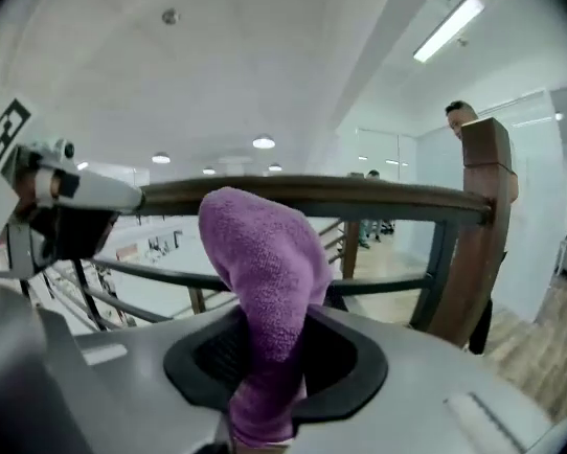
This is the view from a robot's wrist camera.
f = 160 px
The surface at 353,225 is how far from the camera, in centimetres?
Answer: 161.5 centimetres
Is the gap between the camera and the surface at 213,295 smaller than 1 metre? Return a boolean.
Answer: False
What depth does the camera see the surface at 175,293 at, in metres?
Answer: 2.089 metres
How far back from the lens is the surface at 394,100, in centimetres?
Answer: 218.1 centimetres
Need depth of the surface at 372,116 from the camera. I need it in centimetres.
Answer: 234.5 centimetres
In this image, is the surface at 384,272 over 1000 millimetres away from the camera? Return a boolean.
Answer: True
